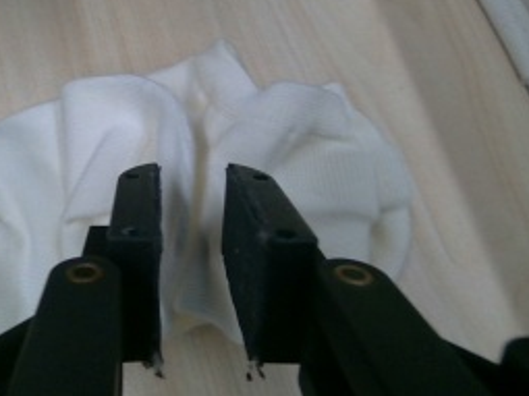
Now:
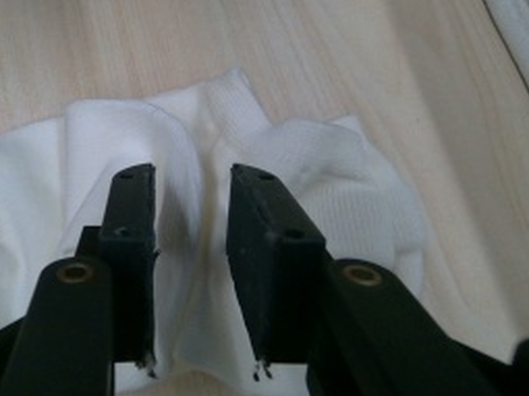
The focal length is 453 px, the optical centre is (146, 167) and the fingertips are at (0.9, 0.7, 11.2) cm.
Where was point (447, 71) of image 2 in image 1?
[427, 39]
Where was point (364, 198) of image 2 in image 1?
[349, 157]
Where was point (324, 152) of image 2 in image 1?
[310, 113]
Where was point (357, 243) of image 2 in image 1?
[343, 200]
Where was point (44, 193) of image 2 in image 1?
[45, 171]
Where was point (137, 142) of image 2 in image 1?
[130, 114]
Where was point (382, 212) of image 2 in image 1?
[367, 170]
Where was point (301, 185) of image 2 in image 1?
[289, 145]
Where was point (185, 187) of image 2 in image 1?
[177, 157]
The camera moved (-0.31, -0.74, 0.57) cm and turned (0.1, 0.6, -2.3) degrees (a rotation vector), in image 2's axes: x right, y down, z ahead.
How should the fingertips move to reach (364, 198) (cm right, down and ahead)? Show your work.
Same point in image 1: (349, 157)
Lens distortion: small
Without the rotation = (349, 157) rotated by (-0.1, -0.6, 2.3) degrees = (344, 166)
Shift in y = 166 − 198 = -32 px
Pixels from centre = 166 − 167 = -1 px
Depth = (focal length × move down − pixels from centre × move ahead) / shift = (453 × (-0.74) − (-1) × 0.57) / (-32) = (-335.22 − (-0.57)) / (-32) = -334.65 / (-32) = 10.5 cm
Right of the camera = (x − centre x) × depth / focal length = (364 − 146) × 10.5 / 453 = 5.1 cm
Down from the camera = (y − centre y) × depth / focal length = (198 − 167) × 10.5 / 453 = 0.7 cm
From the fingertips = (right, down, depth) − fingertips = (5.1, 0.7, 10.5) − (0.9, 0.7, 11.2) = (4.2, 0.0, -0.7) cm
Between the fingers? maybe
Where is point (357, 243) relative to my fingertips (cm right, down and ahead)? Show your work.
Same point in image 1: (343, 200)
Lens distortion: small
Without the rotation = (343, 200) rotated by (-0.1, -0.6, 2.3) degrees = (336, 208)
Shift in y = 208 − 243 = -35 px
Pixels from centre = 208 − 167 = 41 px
Depth = (focal length × move down − pixels from centre × move ahead) / shift = (453 × (-0.74) − 41 × 0.57) / (-35) = (-335.22 − 23.37) / (-35) = -358.59 / (-35) = 10.2 cm
Right of the camera = (x − centre x) × depth / focal length = (357 − 146) × 10.2 / 453 = 4.8 cm
Down from the camera = (y − centre y) × depth / focal length = (243 − 167) × 10.2 / 453 = 1.7 cm
From the fingertips = (right, down, depth) − fingertips = (4.8, 1.7, 10.2) − (0.9, 0.7, 11.2) = (3.9, 1.0, -1.0) cm
Between the fingers? maybe
